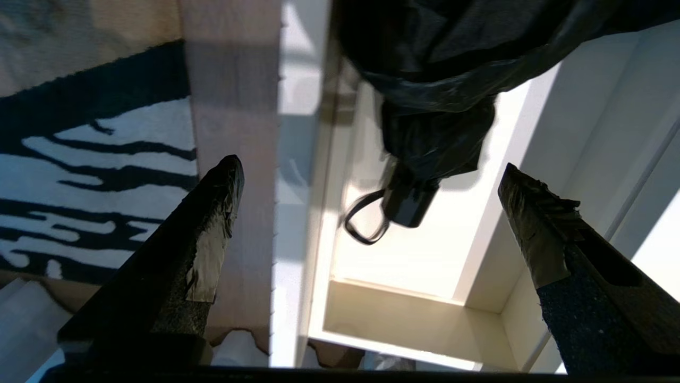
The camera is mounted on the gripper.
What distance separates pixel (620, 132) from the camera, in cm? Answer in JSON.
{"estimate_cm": 21.5}
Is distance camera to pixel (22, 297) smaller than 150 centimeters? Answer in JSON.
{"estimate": true}
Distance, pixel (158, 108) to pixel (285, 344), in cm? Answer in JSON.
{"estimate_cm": 52.6}
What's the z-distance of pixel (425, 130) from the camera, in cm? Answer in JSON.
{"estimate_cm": 21.1}
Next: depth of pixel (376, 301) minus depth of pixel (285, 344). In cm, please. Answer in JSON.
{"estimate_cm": 11.0}
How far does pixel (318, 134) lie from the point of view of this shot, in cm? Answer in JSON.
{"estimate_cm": 16.8}
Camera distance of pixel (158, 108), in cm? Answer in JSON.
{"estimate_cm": 60.6}
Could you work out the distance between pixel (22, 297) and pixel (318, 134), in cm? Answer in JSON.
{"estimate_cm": 106.7}
